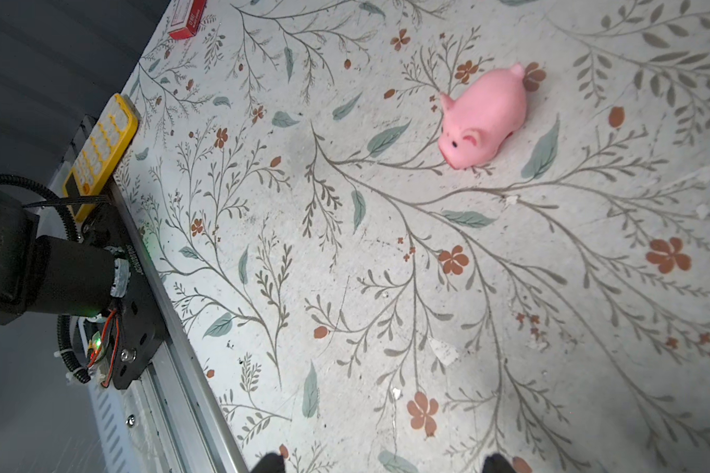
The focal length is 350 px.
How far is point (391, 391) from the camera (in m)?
0.19
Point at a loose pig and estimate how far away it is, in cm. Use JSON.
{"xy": [482, 120], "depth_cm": 16.4}
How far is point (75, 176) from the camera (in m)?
0.44
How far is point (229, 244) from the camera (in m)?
0.28
